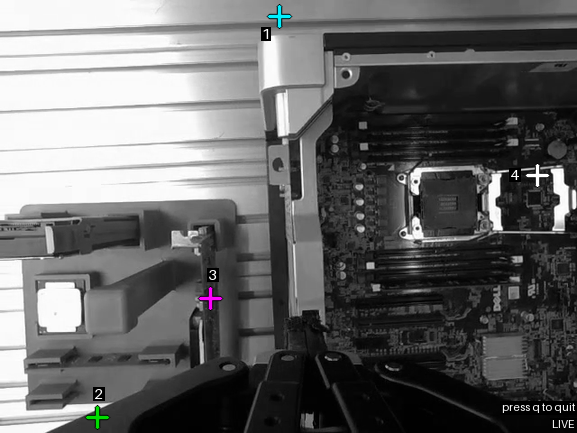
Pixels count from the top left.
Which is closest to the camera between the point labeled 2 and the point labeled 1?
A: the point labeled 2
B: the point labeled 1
A: the point labeled 2
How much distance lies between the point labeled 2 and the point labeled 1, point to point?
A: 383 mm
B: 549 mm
A: 383 mm
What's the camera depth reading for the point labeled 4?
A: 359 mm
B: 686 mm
A: 359 mm
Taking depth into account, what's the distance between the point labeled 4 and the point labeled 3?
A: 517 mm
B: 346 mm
B: 346 mm
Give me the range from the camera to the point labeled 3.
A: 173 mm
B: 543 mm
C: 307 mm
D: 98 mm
C: 307 mm
